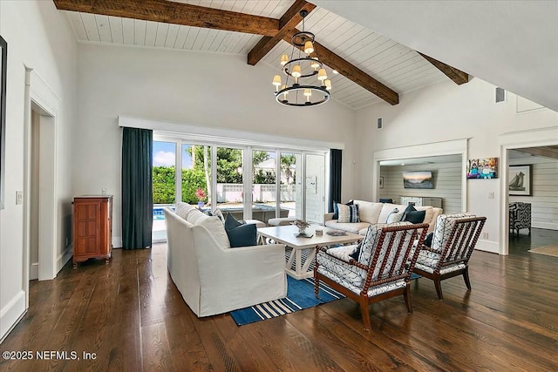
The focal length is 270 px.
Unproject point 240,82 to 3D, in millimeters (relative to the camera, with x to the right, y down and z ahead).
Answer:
(-914, -2444, 6422)

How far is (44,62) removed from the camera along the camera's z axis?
10.6 ft

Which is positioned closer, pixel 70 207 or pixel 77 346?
pixel 77 346

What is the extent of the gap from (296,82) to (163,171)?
11.3 feet

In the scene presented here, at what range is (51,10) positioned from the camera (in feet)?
11.6

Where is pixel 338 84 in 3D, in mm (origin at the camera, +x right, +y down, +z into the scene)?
(1578, -2696, 7203)

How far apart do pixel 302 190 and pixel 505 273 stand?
4.60 m

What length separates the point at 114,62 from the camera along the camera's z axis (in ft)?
17.1

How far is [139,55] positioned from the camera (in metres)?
5.39

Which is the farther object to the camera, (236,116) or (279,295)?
(236,116)

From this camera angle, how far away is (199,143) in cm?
611

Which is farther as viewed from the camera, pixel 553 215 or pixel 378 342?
pixel 553 215

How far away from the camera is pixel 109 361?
6.41ft

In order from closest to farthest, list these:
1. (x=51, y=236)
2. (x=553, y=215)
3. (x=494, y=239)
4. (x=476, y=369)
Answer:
(x=476, y=369) → (x=51, y=236) → (x=494, y=239) → (x=553, y=215)

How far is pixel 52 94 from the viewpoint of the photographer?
11.5 feet

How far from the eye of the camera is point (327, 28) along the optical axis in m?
5.29

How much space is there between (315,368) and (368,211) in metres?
4.75

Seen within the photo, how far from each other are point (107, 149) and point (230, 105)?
8.78 ft

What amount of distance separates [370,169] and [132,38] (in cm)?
644

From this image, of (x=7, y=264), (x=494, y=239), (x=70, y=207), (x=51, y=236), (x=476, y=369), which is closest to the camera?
(x=476, y=369)

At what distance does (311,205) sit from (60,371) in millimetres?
6419

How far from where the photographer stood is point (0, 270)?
220 centimetres

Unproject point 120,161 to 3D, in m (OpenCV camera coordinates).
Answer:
(-3.07, -0.47, 5.29)
